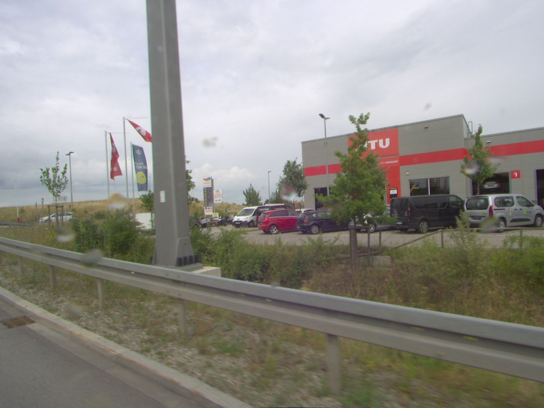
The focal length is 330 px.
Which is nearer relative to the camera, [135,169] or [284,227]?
[284,227]

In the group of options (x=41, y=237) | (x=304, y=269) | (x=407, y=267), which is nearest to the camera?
(x=407, y=267)

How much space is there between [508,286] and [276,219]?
14946 mm

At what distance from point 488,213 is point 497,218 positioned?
1.42 ft

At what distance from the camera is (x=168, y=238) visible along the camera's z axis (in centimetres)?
639

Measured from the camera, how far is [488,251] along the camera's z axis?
432 inches

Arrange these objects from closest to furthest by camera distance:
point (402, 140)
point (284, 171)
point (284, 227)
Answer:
point (284, 227)
point (284, 171)
point (402, 140)

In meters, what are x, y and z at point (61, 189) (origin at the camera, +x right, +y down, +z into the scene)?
(-13.68, -0.89, 22.51)

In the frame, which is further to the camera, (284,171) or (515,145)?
(515,145)

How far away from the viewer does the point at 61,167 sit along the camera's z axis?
22447mm

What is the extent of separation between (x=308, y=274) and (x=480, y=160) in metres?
13.1

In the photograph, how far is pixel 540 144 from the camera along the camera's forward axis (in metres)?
28.0

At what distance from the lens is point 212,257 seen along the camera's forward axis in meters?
15.9

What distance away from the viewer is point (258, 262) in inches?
551

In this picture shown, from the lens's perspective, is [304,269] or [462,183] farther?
[462,183]

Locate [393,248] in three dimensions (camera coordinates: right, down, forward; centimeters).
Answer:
(487, 172, 1306)

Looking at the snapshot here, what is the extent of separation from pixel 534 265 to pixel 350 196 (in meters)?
6.03

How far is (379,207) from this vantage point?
1199 centimetres

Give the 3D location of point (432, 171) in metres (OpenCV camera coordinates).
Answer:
(15.86, -3.08, 32.16)

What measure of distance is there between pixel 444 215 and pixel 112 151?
23580mm

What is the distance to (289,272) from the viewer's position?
12.9 meters

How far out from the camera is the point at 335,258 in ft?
43.8

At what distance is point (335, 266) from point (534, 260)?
6582 millimetres
